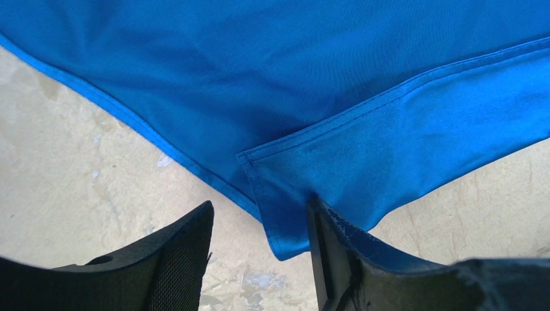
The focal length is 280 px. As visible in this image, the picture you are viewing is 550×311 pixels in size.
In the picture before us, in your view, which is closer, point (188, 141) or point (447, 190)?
point (188, 141)

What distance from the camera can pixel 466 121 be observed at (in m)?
0.15

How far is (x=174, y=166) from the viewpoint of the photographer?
15.9 cm

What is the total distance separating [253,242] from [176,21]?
0.14 meters

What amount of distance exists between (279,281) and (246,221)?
67 millimetres

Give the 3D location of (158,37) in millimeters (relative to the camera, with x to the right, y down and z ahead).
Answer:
(-54, -54, 124)

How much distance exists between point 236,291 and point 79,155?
147 mm

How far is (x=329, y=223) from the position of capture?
112 mm

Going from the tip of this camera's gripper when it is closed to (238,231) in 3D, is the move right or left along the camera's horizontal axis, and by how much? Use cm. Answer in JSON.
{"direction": "left", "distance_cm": 2.0}

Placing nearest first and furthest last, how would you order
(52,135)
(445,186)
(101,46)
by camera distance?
(101,46), (52,135), (445,186)

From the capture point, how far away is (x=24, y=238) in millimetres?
181

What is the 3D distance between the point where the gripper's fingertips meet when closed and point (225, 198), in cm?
3.5

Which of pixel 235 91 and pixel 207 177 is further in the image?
pixel 207 177

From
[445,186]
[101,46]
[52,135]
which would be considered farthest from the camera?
[445,186]

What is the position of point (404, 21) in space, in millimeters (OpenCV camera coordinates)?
(57, -62, 125)

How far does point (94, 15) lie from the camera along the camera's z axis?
4.66 inches

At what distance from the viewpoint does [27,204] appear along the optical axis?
168 mm

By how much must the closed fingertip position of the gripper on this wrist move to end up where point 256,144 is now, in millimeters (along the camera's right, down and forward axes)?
(-5, -32, 4)

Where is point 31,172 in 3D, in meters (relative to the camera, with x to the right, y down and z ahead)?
(-0.141, 0.008, 0.157)

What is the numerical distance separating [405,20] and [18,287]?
15.1cm

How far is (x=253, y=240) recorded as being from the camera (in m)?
0.19

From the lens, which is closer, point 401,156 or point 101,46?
point 101,46

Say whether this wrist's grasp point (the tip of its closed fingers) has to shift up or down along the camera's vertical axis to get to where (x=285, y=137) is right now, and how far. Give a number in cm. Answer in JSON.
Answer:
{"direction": "up", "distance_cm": 3.6}

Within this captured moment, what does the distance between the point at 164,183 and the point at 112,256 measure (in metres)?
0.09

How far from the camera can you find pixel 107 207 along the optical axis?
171 mm

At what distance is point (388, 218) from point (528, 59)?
0.11 meters

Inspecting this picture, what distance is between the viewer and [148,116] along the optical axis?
142 mm
